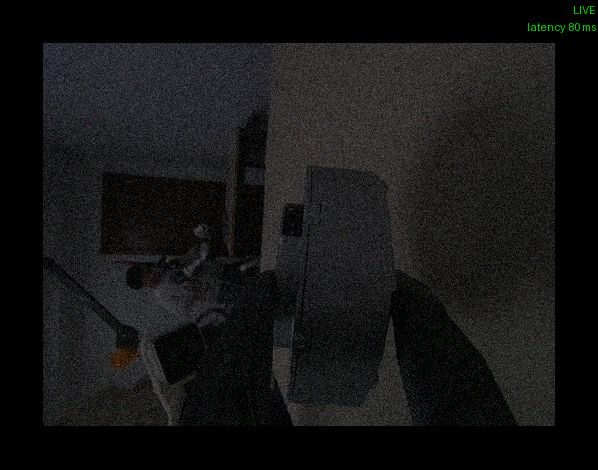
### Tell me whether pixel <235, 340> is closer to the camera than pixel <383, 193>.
yes

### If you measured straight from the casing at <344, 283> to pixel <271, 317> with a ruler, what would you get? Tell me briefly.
Close to 2.2 cm.

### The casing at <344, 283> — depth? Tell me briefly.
The depth is 8.5 cm.

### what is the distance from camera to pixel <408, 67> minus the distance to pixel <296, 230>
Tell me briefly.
Around 11.1 cm deeper.

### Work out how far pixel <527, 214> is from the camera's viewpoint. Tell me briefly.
Approximately 11.8 cm.

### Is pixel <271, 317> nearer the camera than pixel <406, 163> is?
yes

